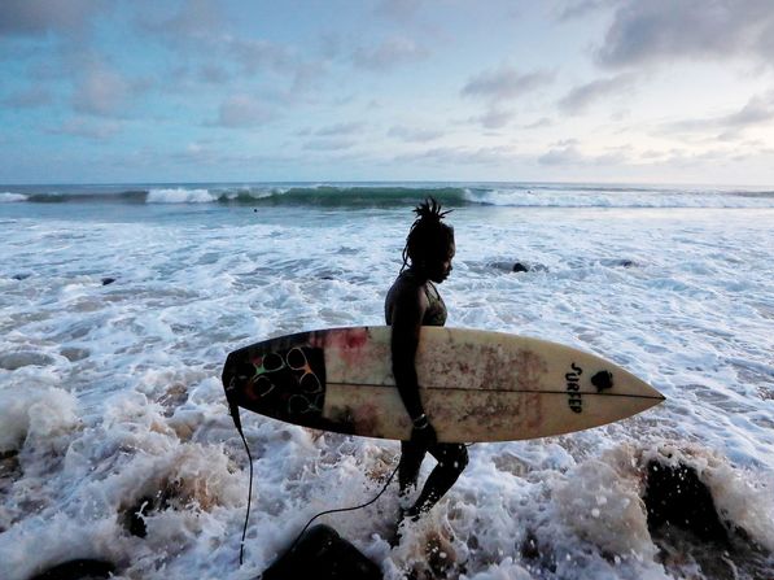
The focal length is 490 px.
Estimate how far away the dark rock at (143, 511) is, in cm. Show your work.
Edge pixels: (167, 490), (133, 536)
Real size: about 34.1 cm
Size in the image = sqrt((167 - 133)^2 + (536 - 490)^2) = 57 px
Distance from the camera = focal length * real size / size in the image = 490 * 34.1 / 57 = 293.1 cm
